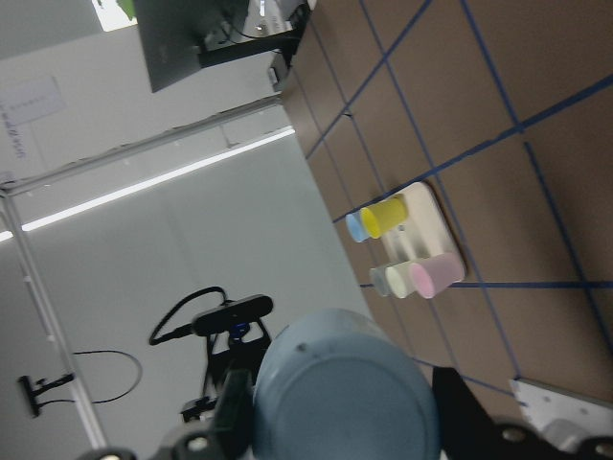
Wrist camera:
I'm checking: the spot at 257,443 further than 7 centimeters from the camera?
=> Yes.
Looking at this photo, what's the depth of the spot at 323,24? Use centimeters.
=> 102.7
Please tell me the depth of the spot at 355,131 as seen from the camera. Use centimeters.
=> 109.7
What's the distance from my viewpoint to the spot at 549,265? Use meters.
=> 0.669
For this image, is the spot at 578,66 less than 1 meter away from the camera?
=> Yes.
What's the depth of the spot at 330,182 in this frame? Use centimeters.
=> 139.5
